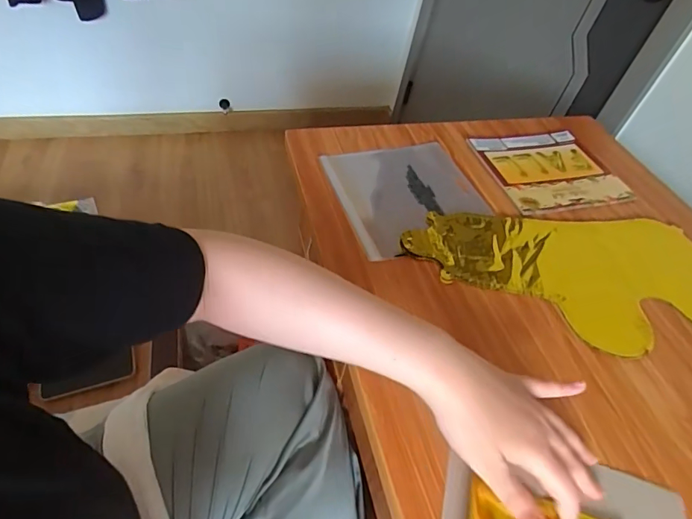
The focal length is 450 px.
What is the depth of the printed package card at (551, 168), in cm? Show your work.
Edges: (468, 140), (633, 197)
True size ≈ 26.4 cm
Size in the image = √((633 − 468)² + (197 − 140)²) = 175 px
Distance from the camera = focal length × true size ÷ size in the image = 450 × 26.4 ÷ 175 = 67.9 cm
